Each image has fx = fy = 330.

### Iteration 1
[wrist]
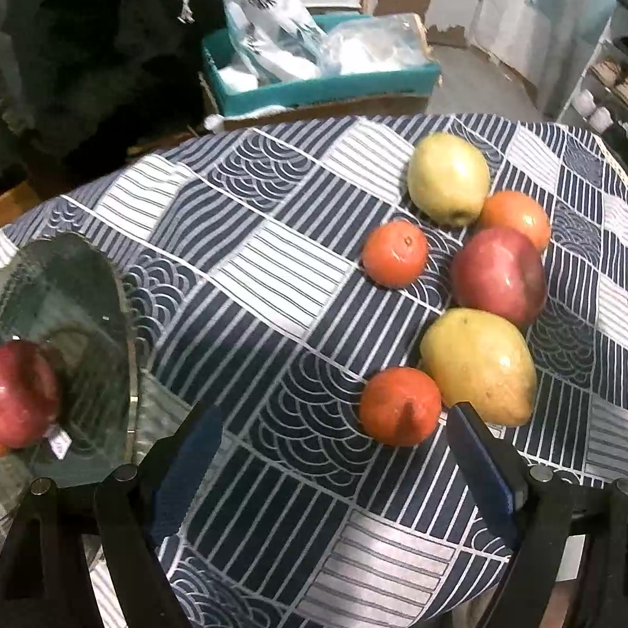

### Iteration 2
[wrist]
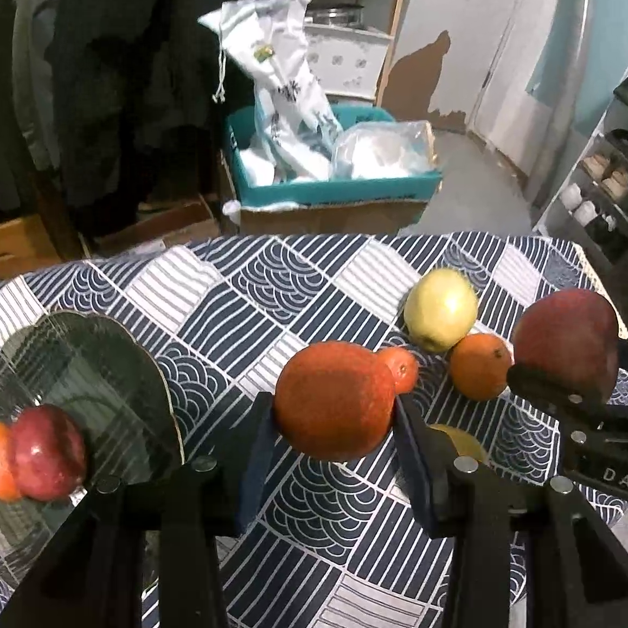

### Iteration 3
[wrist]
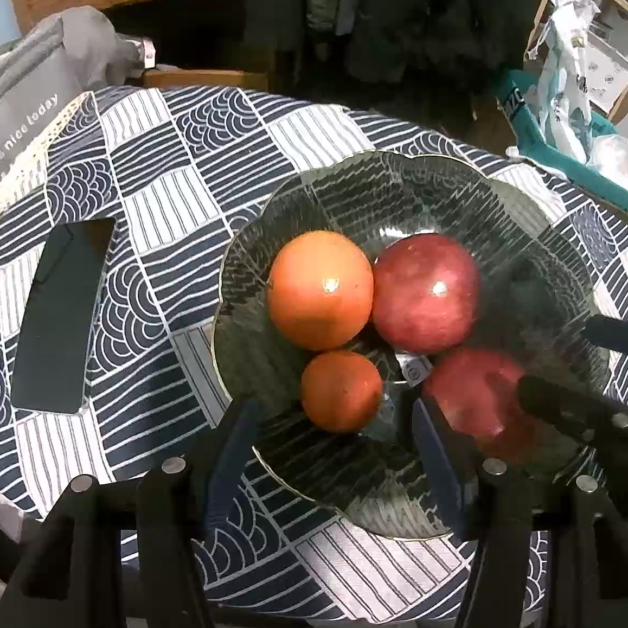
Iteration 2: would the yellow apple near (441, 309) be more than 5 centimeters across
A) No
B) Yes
B

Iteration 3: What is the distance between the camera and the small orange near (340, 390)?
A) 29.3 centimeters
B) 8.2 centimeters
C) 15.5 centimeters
C

